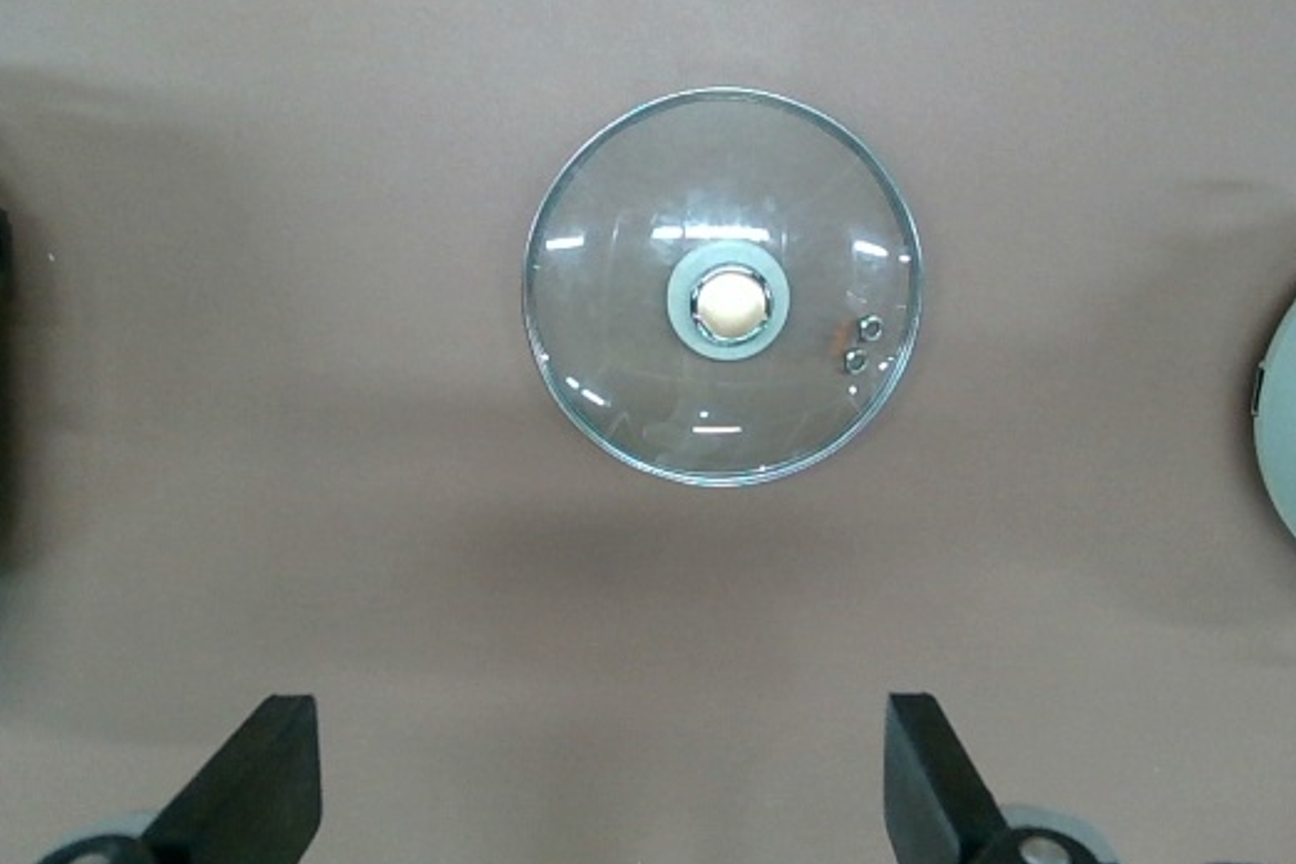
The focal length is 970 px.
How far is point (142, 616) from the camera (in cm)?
61.3
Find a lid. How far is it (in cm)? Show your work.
Position in the image: (634, 346)
Edges: (522, 286), (922, 286)
Apparent size = 922 − 522 = 400 px
True size ≈ 24.0 cm
Distance = focal length × true size / apparent size = 970 × 24.0 / 400 = 58.2 cm
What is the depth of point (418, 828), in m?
0.639
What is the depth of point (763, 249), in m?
0.566
